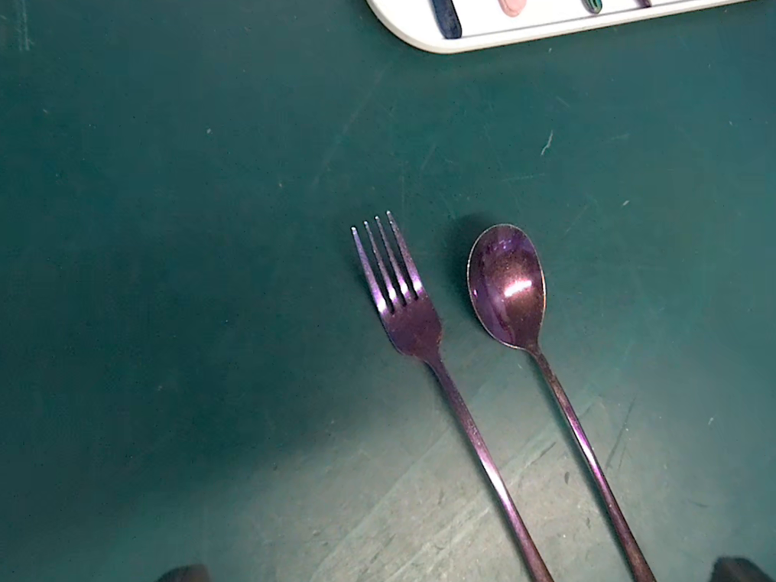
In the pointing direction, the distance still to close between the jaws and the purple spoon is 13.7cm.
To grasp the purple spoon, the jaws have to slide right.
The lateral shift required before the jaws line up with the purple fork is 2.4cm to the left.
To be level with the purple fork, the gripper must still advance 12.6cm.
